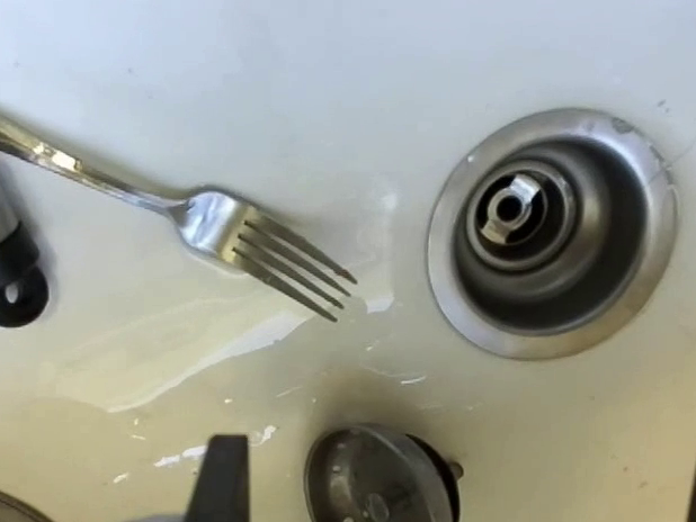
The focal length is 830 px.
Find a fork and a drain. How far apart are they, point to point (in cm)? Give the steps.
Fork: pixel (229, 230), depth ≈ 33.0 cm
Drain: pixel (554, 216), depth ≈ 35.9 cm
Difference across the image ≈ 13.9 cm
Depth difference = 35.9 − 33.0 = 2.9 cm
Distance = √(difference across the image² + depth difference²) = √(13.9² + 2.9²) = 14.2 cm
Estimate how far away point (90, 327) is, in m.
0.355
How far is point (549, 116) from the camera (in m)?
0.335
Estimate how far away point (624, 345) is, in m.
0.384
